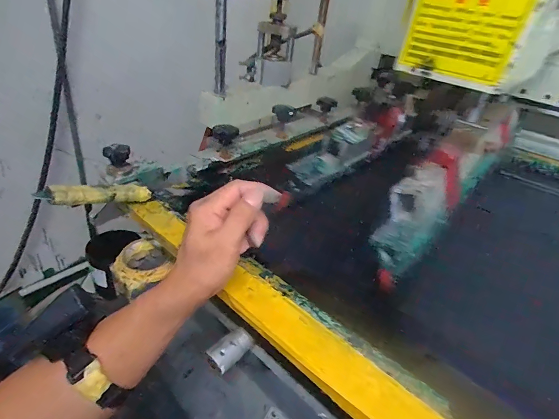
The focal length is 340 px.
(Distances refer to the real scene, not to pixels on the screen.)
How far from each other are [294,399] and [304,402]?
0.055 feet

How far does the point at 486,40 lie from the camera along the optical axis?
15.93 inches

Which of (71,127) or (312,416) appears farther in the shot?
(71,127)

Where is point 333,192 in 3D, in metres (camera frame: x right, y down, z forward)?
(0.092, -0.029, 0.605)

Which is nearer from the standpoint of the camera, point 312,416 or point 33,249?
point 312,416

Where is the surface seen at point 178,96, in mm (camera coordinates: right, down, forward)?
(-505, -560, 1672)

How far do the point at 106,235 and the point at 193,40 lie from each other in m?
1.163

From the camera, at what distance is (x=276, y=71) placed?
2.391ft

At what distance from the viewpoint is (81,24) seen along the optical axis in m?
0.966

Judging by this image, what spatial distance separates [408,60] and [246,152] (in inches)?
11.78

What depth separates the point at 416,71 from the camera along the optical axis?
46.3 centimetres

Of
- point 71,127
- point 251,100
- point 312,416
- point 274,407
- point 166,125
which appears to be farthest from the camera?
point 166,125

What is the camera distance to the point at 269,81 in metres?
0.733

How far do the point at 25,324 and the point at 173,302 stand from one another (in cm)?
81.5

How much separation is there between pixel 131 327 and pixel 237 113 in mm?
478

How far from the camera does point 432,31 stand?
430 mm

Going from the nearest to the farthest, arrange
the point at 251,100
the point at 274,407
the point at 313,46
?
the point at 274,407
the point at 251,100
the point at 313,46

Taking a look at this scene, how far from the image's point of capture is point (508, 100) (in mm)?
573

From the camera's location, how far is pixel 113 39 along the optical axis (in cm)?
116.4

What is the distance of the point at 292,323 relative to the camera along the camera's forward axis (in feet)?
1.093

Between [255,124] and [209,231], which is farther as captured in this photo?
[255,124]

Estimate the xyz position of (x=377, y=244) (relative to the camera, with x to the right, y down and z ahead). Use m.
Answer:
(0.102, 0.037, 0.370)

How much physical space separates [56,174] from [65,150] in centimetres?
9.6
